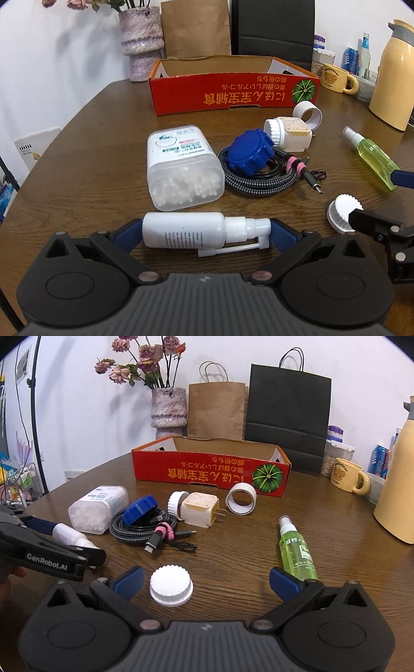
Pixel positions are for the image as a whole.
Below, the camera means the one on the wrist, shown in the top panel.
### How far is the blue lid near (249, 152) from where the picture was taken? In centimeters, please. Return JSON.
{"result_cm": 18.1}

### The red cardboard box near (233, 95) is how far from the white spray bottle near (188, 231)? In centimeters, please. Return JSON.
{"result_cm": 26.2}

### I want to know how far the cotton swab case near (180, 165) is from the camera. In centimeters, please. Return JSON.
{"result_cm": 15.9}

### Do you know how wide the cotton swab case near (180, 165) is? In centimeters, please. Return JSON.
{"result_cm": 6.2}

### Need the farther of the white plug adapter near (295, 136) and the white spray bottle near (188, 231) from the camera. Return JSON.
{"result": "white plug adapter"}

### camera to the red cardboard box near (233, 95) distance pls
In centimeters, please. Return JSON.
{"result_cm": 31.6}

